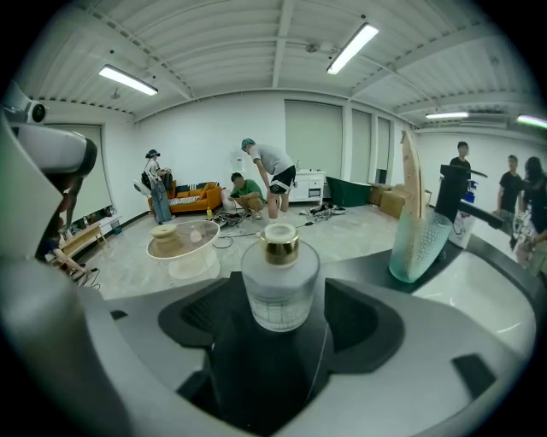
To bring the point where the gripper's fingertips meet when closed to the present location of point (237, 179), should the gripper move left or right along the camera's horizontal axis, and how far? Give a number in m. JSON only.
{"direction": "left", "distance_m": 0.575}

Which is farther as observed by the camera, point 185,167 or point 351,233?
point 185,167

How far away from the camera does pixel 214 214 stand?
2475 mm

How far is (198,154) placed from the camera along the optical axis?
248.3 cm

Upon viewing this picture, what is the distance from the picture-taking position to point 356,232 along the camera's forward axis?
5.409 feet

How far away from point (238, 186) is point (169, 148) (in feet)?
7.276

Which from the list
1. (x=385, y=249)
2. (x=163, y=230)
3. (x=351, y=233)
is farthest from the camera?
(x=351, y=233)

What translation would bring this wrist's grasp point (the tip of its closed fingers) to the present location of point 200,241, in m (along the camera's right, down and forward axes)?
(-0.511, 0.123, 0.727)

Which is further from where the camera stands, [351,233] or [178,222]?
[178,222]

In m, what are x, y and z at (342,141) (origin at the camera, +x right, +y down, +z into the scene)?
(1.690, -1.877, 2.693)

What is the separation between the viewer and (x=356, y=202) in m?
2.623

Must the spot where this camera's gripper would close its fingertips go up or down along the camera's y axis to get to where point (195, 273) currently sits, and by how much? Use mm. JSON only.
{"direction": "down", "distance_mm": 369}

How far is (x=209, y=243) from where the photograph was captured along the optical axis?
80.5 centimetres

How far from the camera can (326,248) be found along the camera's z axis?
4.534ft

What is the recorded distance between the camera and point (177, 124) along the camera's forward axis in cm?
217.5

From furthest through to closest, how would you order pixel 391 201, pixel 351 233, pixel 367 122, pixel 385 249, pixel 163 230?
pixel 367 122
pixel 391 201
pixel 351 233
pixel 385 249
pixel 163 230

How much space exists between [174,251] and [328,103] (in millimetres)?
3900

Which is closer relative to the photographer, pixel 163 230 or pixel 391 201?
pixel 163 230

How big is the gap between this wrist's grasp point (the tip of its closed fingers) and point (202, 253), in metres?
0.851

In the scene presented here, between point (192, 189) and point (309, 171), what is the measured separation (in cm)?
267.2

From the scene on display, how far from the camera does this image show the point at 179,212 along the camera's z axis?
8.613 ft

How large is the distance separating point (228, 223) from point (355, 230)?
1942 mm

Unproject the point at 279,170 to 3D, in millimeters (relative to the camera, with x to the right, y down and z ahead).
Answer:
(63, -558, 1476)

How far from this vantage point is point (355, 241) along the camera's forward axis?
4.836 ft

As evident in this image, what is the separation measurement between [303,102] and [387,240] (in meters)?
3.206

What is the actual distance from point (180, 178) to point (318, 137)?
11.185 ft

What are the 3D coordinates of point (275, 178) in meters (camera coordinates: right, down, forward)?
(0.023, -0.454, 1.485)
